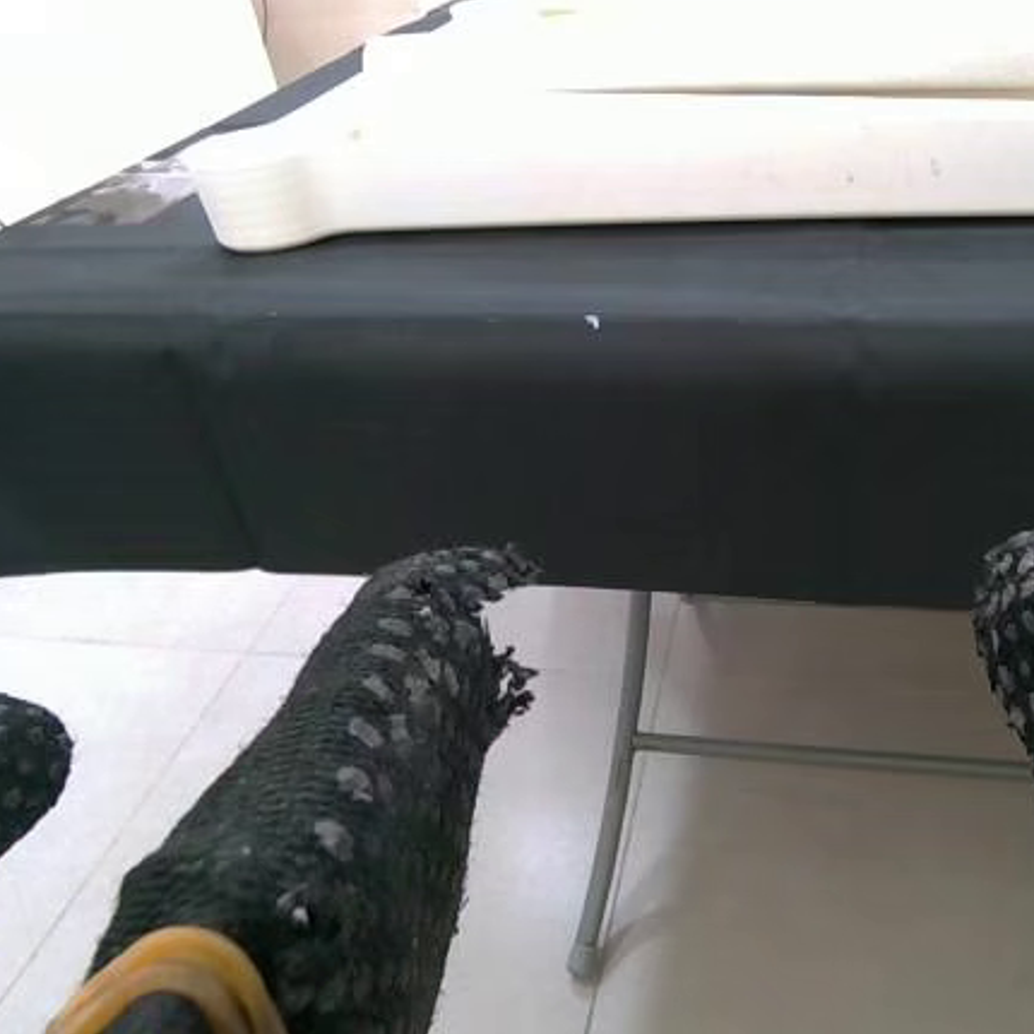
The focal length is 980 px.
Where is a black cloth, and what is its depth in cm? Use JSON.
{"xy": [765, 412], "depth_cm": 31.1}
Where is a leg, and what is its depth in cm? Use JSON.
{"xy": [583, 960], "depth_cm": 81.7}
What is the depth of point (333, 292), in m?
0.343
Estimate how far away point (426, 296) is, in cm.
33.2
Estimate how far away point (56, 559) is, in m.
0.397
